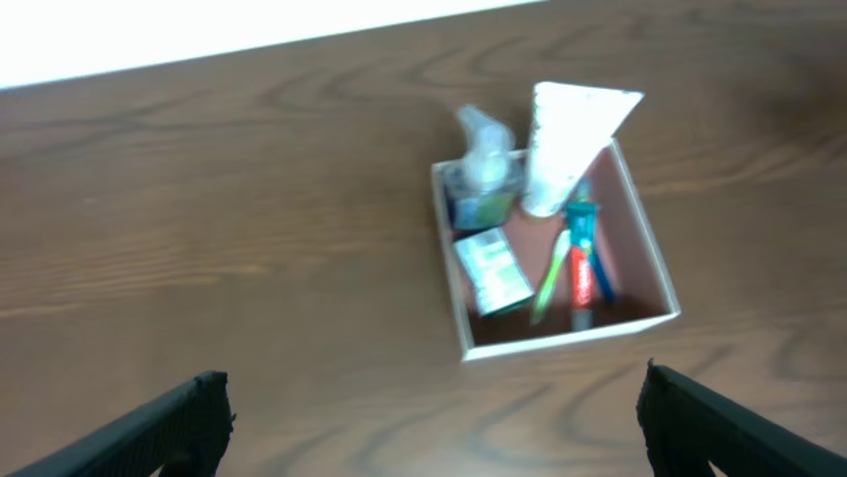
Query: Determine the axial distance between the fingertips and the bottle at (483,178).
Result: Around 12.3 in forward.
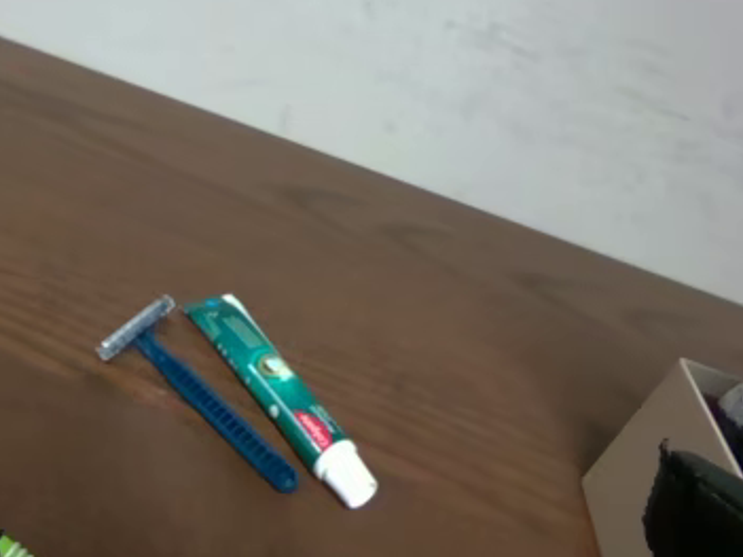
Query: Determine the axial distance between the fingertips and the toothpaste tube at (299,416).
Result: Around 7.2 in forward.
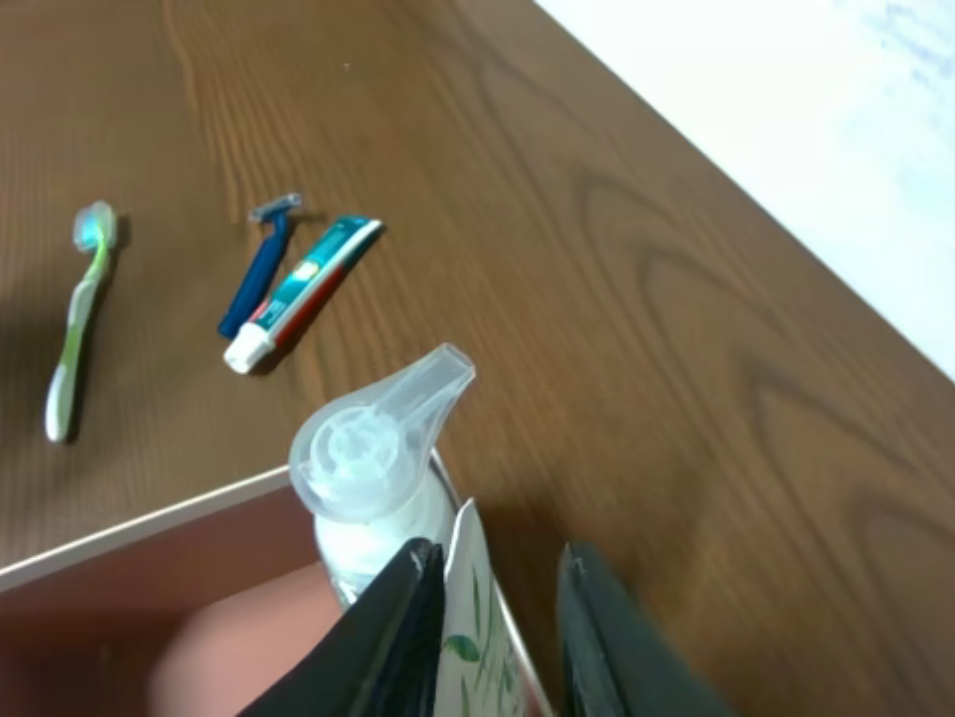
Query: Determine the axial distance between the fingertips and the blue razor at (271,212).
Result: Around 15.1 in forward.
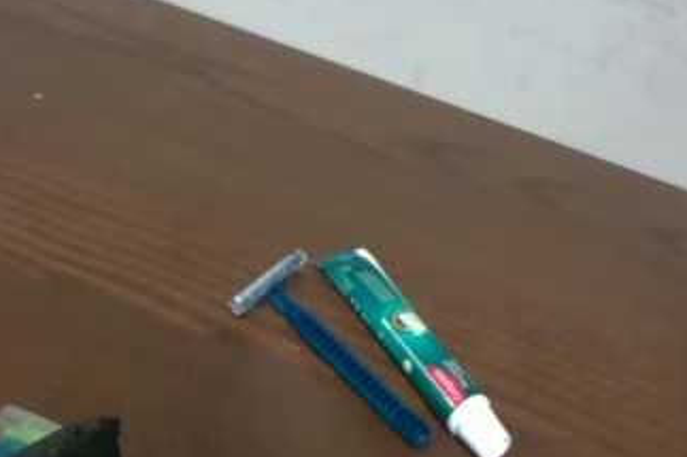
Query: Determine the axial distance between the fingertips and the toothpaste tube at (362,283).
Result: Around 9.2 in forward.
